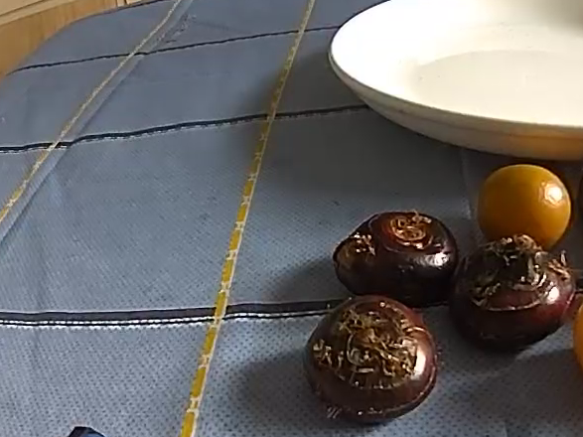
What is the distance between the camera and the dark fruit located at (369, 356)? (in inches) ~7.2 in.
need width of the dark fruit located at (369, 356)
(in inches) ~1.6 in.
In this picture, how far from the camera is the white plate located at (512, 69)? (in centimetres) ~37.0 cm.
